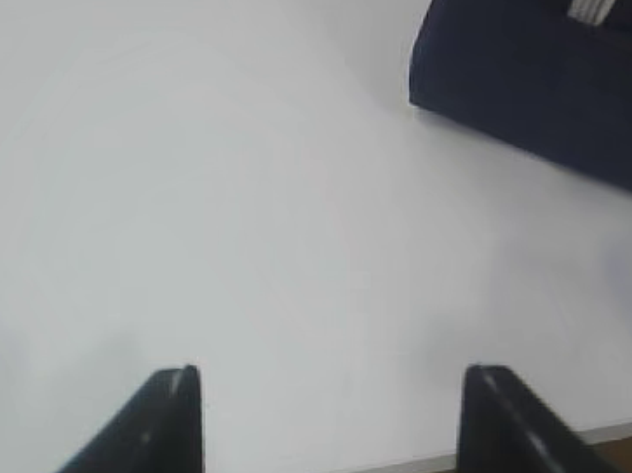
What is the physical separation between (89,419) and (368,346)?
0.124m

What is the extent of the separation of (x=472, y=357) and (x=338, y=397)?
0.062 m

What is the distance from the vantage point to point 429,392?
0.370 metres

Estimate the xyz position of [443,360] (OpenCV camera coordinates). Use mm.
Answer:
(56, 54, 378)

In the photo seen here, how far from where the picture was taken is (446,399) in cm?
36.8

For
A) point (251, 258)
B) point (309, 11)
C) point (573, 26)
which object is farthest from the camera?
point (309, 11)

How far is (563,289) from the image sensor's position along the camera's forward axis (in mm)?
393

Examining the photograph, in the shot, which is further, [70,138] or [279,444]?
[70,138]

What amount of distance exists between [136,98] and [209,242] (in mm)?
109

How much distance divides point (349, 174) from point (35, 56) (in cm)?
20.2

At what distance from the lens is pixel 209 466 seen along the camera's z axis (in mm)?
357

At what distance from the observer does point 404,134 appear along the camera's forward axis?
452 millimetres

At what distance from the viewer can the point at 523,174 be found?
0.431m

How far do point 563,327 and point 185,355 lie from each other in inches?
6.63

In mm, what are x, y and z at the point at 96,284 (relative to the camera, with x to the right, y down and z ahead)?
(-104, 23, 408)

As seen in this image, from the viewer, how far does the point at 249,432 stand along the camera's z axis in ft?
1.195

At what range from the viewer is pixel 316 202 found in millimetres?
429

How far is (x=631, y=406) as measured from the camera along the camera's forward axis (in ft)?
1.185

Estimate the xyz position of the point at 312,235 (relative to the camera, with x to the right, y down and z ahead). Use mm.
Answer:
(-2, 0, 418)

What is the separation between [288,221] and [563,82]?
0.145m

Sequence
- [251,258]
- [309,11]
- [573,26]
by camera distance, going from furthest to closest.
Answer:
[309,11], [251,258], [573,26]

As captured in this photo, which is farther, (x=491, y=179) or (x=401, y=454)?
(x=491, y=179)
